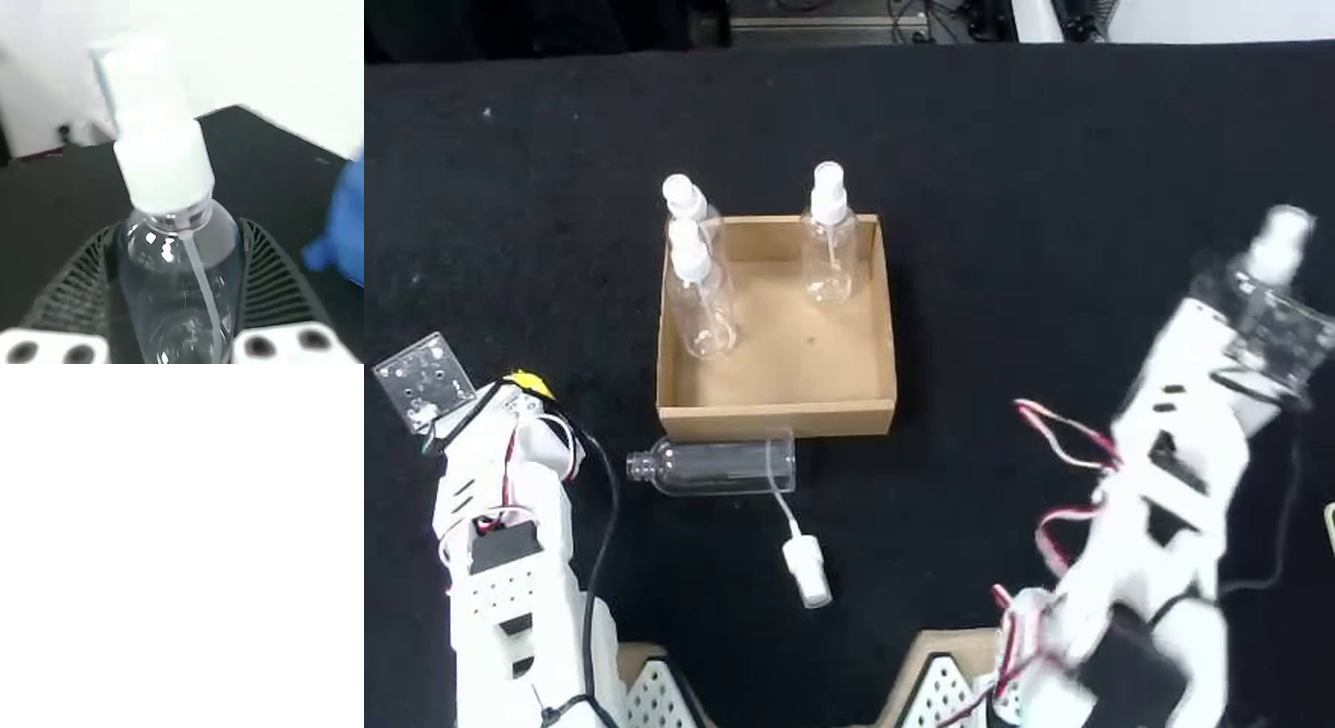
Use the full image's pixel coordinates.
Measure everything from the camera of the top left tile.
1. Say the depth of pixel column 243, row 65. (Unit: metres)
0.56 metres.
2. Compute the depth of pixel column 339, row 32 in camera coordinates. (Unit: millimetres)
409 millimetres.
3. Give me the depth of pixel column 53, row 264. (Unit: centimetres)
29 centimetres.
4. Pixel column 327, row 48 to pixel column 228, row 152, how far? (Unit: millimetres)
182 millimetres.
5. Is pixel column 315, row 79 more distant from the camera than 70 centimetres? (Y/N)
N.
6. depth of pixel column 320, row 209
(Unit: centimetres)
34 centimetres.
